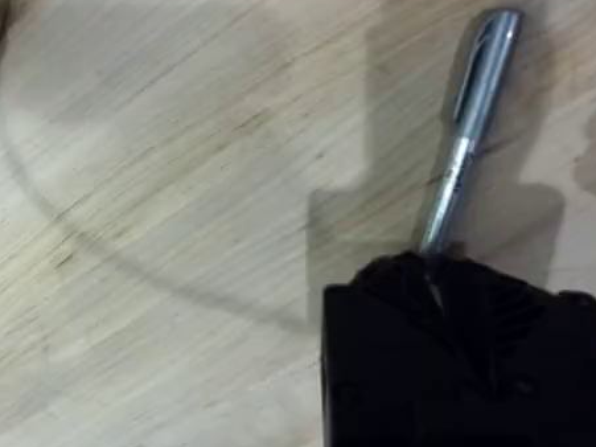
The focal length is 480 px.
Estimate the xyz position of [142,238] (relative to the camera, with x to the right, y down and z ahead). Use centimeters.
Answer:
(-6.7, 0.7, 20.9)

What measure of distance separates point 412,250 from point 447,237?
0.051ft

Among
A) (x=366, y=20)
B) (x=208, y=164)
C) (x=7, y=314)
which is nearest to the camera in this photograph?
(x=366, y=20)

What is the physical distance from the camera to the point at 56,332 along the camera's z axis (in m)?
0.23

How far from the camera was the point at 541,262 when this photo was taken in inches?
8.14

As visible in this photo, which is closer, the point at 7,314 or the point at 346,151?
the point at 346,151

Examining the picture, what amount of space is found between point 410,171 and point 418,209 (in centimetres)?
1.7

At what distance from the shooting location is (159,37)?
0.18 metres

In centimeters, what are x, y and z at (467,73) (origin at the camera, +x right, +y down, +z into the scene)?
(6.3, -5.6, 17.9)

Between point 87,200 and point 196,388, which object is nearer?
point 87,200

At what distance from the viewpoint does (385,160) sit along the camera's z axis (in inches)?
7.57

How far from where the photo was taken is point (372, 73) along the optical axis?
7.08 inches

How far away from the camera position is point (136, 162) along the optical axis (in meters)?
0.20

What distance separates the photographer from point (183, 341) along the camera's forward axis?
0.752 ft

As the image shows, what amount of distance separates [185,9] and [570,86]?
14.5 cm

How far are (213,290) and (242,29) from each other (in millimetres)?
110

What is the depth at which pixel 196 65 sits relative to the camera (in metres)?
0.18

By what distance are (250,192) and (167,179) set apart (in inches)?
1.35

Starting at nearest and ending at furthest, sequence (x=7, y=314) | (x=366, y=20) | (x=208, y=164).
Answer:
(x=366, y=20)
(x=208, y=164)
(x=7, y=314)

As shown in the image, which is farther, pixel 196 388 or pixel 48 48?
pixel 196 388

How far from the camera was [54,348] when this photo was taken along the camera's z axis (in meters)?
0.23

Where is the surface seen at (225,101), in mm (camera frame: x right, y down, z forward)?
(-28, -47, 186)

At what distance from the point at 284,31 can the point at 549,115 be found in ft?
0.35
